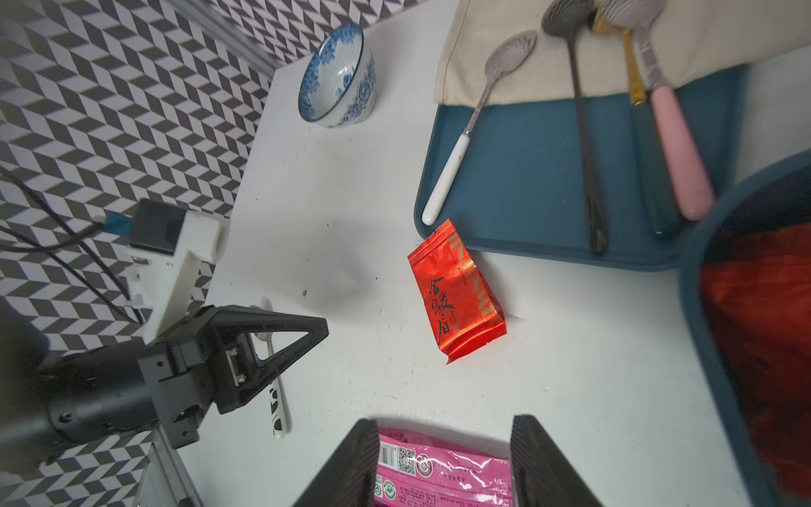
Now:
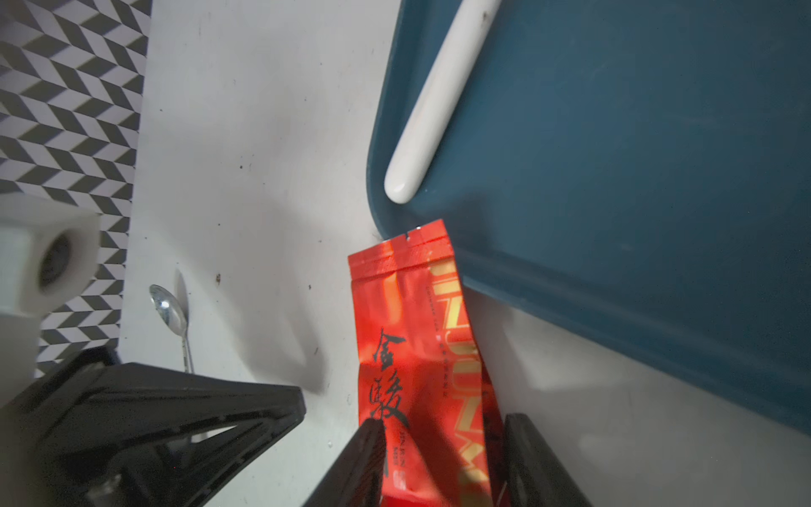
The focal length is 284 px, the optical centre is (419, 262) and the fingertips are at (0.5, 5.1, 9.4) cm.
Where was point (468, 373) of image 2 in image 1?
[472, 273]
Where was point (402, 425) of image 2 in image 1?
[451, 309]
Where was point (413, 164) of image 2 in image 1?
[436, 206]
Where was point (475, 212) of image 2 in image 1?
[463, 223]
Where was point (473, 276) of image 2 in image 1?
[469, 244]
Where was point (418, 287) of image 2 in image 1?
[443, 252]
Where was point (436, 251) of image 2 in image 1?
[449, 232]
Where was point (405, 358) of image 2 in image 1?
[444, 284]
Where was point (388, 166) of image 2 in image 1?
[424, 209]
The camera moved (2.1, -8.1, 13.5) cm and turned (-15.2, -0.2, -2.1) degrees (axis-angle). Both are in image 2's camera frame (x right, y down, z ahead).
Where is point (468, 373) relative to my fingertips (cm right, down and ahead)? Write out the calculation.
Same point in image 1: (472, 273)
Lens distortion: small
With the camera's turn undone = (472, 273) rotated by (15.2, 0.2, 2.1) degrees = (475, 199)
Disparity in y = 199 − 373 = -174 px
Pixels from centre = 199 − 262 = -63 px
Depth = (focal length × move down − pixels from centre × move ahead) ÷ disparity = (284 × (-8.1) − (-63) × 13.5) ÷ (-174) = (-2300.4 − (-850.5)) ÷ (-174) = -1449.9 ÷ (-174) = 8.3 cm
Right of the camera ≈ 1.4 cm
Down from the camera ≈ 3.0 cm
Offset = (right, down, depth) − fingertips = (1.4, 3.0, 8.3) − (0.5, 5.1, 9.4) = (0.9, -2.1, -1.1) cm
Would the fingertips close on that exact spot? no
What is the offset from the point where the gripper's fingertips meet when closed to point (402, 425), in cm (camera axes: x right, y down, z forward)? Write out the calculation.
Same point in image 1: (451, 309)
Lens distortion: small
With the camera's turn undone = (451, 309) rotated by (15.2, 0.2, 2.1) degrees = (451, 234)
Disparity in y = 234 − 425 = -191 px
Pixels from centre = 234 − 262 = -28 px
Depth = (focal length × move down − pixels from centre × move ahead) ÷ disparity = (284 × (-8.1) − (-28) × 13.5) ÷ (-191) = (-2300.4 − (-378)) ÷ (-191) = -1922.4 ÷ (-191) = 10.1 cm
Right of the camera ≈ -0.6 cm
Down from the camera ≈ 5.4 cm
Offset = (right, down, depth) − fingertips = (-0.6, 5.4, 10.1) − (0.5, 5.1, 9.4) = (-1.1, 0.3, 0.7) cm
Would the fingertips close on that exact spot? yes
